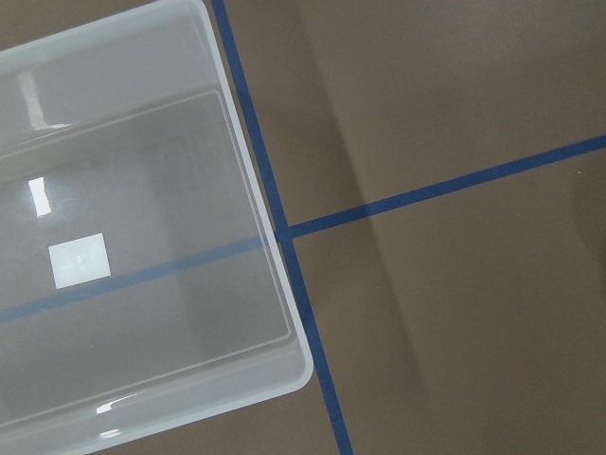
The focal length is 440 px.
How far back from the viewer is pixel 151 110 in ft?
1.187

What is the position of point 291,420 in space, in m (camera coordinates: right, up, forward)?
(-0.009, -0.146, 0.338)

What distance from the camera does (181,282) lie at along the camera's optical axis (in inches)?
13.74

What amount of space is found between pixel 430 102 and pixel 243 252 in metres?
0.193

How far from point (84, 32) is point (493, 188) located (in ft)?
1.011

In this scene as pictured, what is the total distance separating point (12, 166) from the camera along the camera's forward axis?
1.184 ft

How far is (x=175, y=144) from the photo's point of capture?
14.13 inches

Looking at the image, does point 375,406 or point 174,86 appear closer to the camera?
point 375,406

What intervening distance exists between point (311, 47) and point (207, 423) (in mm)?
311

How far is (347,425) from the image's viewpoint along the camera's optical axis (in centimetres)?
33.7

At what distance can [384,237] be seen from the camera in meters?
0.348

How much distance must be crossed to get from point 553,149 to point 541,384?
0.184 meters

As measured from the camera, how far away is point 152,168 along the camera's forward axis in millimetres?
358

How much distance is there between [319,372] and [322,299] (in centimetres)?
5.6

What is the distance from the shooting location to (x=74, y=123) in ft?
1.183

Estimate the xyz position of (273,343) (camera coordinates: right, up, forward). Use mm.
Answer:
(-23, -88, 342)

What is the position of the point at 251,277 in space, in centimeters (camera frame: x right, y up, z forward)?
(-4.1, -3.7, 34.8)

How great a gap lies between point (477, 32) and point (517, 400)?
0.294m

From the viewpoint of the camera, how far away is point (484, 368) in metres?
0.338
